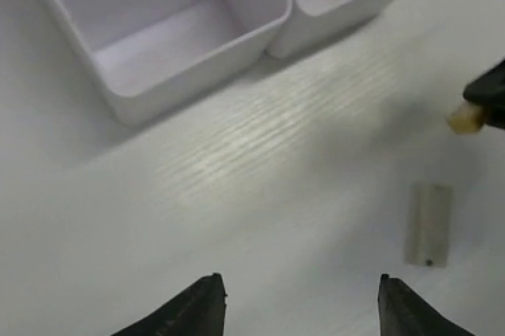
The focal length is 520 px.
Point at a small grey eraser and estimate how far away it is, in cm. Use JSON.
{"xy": [428, 234], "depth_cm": 33.5}
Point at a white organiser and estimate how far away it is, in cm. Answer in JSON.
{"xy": [175, 9], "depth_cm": 29.0}
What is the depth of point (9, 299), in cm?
26.5
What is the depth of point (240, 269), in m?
0.30
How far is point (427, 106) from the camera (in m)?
0.34
